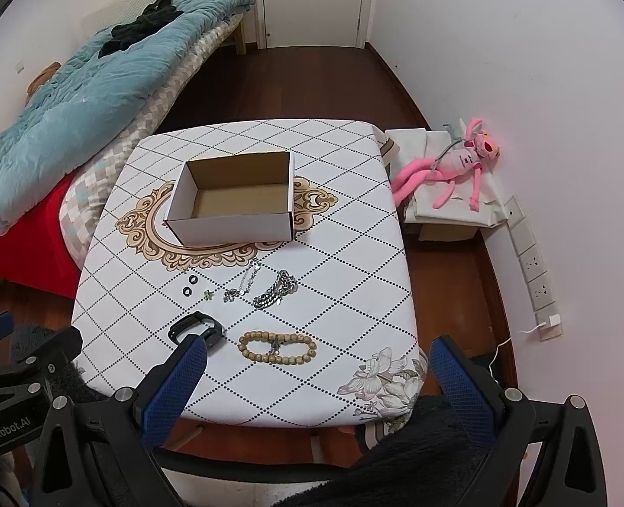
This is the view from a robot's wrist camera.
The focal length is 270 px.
Guess how far pixel (x=213, y=151) is from the lens.
0.487 m.

Along the optical axis, what's the offset from pixel (x=342, y=178) to pixel (x=501, y=102)?
0.134 m.

What's the extra depth of pixel (x=296, y=453) beyond pixel (x=232, y=164)?
0.191 m.

Along the viewing direction, how far away is pixel (x=426, y=297)?
0.806 m.

Range to pixel (x=426, y=206)?
0.731 m.

How much distance lies between pixel (x=232, y=164) and pixel (x=501, y=102), point to point?
0.824 m.

